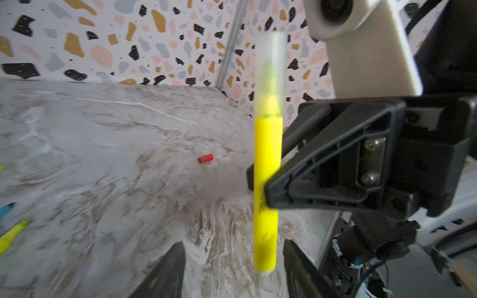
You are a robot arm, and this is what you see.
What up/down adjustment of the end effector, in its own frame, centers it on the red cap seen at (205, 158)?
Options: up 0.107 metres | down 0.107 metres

down 0.107 metres

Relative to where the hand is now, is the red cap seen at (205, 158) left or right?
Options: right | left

left

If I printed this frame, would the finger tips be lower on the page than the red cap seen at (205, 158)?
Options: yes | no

yes

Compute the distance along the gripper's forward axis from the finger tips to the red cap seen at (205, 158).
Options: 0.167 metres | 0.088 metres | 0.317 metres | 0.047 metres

0.317 metres

